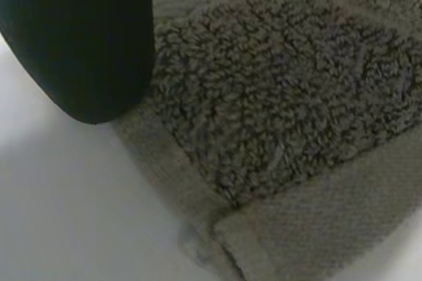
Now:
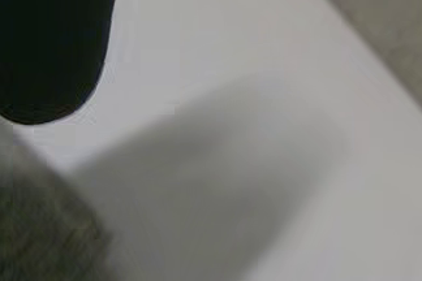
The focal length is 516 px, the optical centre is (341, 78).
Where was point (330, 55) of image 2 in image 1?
out of view
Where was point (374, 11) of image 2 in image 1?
out of view
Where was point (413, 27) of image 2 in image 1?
out of view
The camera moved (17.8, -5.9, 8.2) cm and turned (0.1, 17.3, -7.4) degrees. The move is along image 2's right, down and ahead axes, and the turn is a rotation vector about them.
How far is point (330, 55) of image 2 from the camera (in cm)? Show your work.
In image 1: out of view, so can't triangulate
Depth by eye ≈ 52.3 cm
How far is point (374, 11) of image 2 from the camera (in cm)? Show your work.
In image 1: out of view, so can't triangulate
Depth by eye ≈ 58.2 cm
